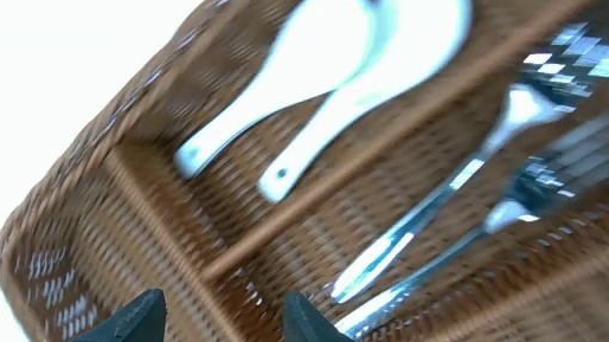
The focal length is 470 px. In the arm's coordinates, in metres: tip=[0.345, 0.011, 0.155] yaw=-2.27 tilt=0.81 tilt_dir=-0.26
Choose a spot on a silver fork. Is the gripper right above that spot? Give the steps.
Silver fork: at (574, 163)
Going straight down, the gripper lands at: (325, 241)
Error right in the picture ≈ 0.117 m
Error up in the picture ≈ 0.045 m
Picture right, in the arm's axes = (cos(yaw), sin(yaw)) = (cos(-2.27), sin(-2.27)) = (-0.644, -0.765)
Picture up, in the arm's axes = (-sin(yaw), cos(yaw)) = (0.765, -0.644)
Move = error right × picture right + error up × picture up = 0.117 × (-0.644, -0.765) + 0.045 × (0.765, -0.644) = (-0.041, -0.118) m
Goal = tip + move = (0.345, 0.011) + (-0.041, -0.118) = (0.304, -0.107) m
Distance to move = √((-0.041)² + (-0.118)²) = 0.125 m
Lined up (within 0.02 m)? 0.125 ≥ 0.02, so no
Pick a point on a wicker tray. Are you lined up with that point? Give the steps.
Wicker tray: at (113, 226)
Going straight down, the gripper lands at: (325, 241)
Error right in the picture ≈ -0.147 m
Error up in the picture ≈ 0.002 m
Picture right, in the arm's axes = (cos(yaw), sin(yaw)) = (cos(-2.27), sin(-2.27)) = (-0.644, -0.765)
Picture up, in the arm's axes = (-sin(yaw), cos(yaw)) = (0.765, -0.644)
Move = error right × picture right + error up × picture up = -0.147 × (-0.644, -0.765) + 0.002 × (0.765, -0.644) = (0.096, 0.111) m
Goal = tip + move = (0.345, 0.011) + (0.096, 0.111) = (0.441, 0.122) m
Distance to move = √(0.096² + 0.111²) = 0.147 m
Lined up (within 0.02 m)? 0.147 ≥ 0.02, so no
